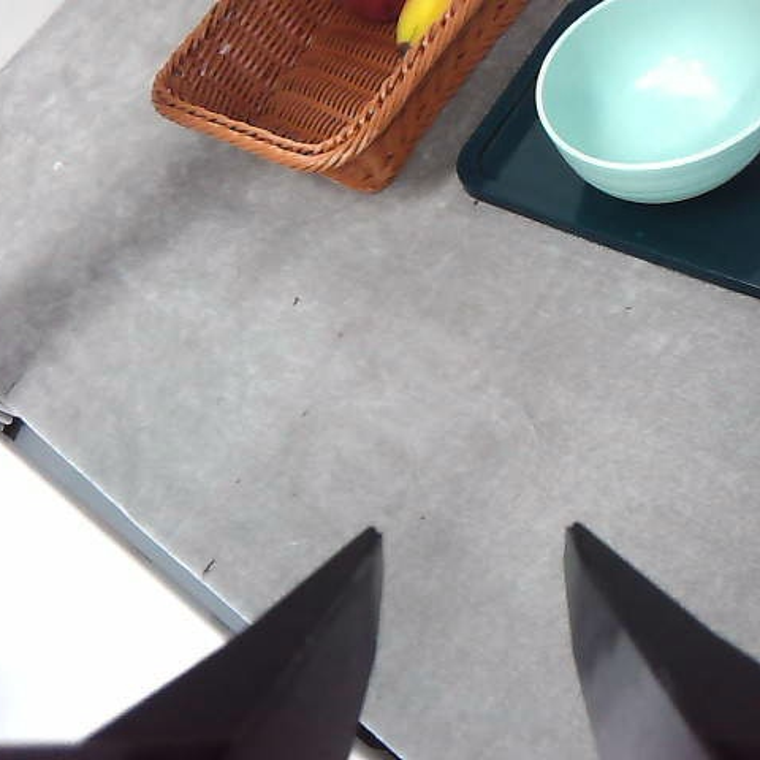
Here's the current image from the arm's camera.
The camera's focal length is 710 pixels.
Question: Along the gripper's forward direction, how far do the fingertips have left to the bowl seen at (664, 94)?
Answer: 31.3 centimetres

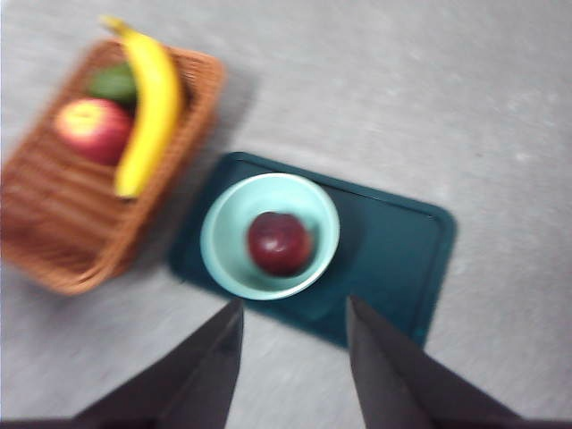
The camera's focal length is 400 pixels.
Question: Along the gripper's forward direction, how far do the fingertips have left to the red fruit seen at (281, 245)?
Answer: 21.2 centimetres

